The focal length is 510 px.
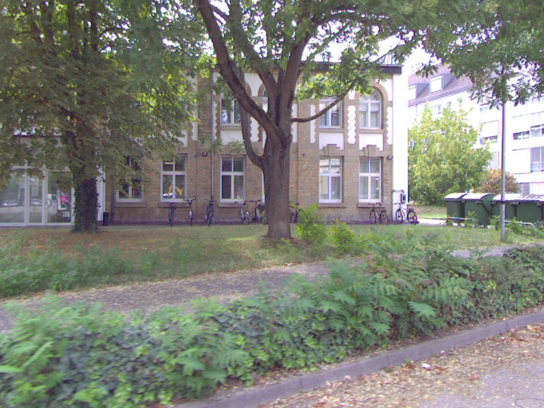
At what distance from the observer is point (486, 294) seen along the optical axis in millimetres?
5793

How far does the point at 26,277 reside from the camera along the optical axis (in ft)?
22.1

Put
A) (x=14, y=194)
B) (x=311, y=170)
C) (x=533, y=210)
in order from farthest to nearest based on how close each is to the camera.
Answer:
1. (x=311, y=170)
2. (x=14, y=194)
3. (x=533, y=210)

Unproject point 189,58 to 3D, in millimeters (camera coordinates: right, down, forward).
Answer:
(-845, -1429, 5101)

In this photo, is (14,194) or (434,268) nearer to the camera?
(434,268)

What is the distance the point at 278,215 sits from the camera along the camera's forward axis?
12.2 meters

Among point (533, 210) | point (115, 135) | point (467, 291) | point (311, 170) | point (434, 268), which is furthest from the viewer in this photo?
point (311, 170)

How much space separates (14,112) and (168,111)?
717 centimetres

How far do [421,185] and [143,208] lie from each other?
25514 millimetres

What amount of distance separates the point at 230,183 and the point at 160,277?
17.8m

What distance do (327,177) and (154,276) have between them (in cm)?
1936

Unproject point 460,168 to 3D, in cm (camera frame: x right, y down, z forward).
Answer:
(1460, -269, 4154)

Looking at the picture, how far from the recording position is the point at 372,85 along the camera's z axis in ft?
87.8

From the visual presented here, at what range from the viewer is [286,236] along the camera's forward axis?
38.8 feet

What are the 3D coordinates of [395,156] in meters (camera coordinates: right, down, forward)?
(6.23, -2.32, 26.73)

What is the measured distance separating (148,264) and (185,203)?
1626 centimetres

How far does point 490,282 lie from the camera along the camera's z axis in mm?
5950

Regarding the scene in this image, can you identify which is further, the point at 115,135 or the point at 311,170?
the point at 311,170

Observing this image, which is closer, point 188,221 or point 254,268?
point 254,268

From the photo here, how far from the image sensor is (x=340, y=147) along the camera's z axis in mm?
26155

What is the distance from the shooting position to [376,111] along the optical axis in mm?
27068

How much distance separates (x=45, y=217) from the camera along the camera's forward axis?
21045mm

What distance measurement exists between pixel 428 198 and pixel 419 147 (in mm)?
4560
